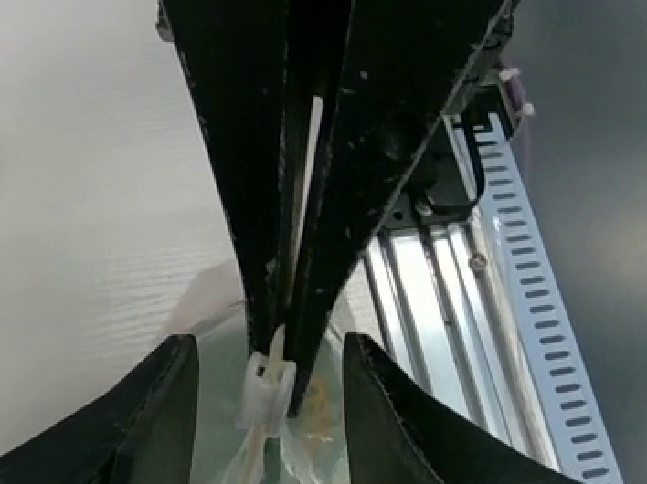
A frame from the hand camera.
I want to know how far pixel (161, 73) is from the camera.
A. 1.42 m B. 0.51 m C. 0.85 m D. 2.36 m
Answer:
B
Depth of pixel (635, 287) from the viewer?
A. 1.21 m B. 0.80 m C. 0.53 m D. 1.84 m
Answer:
C
How far is pixel (216, 251) located from pixel (181, 251)?
A. 0.08 m B. 0.04 m C. 0.02 m
Answer:
C
Is pixel (602, 282) nearer to the point the photo was taken from than pixel (381, 435)?
A. No B. Yes
Answer:
A
Estimate depth: pixel (181, 251).
A. 0.24 m B. 1.76 m C. 0.47 m D. 0.91 m
Answer:
C
what's the real distance pixel (42, 52) to pixel (381, 435)
A. 0.48 m B. 0.23 m C. 1.00 m
Answer:
A
Distance of pixel (42, 52) from the lens?
A. 0.50 m B. 0.31 m
Answer:
A
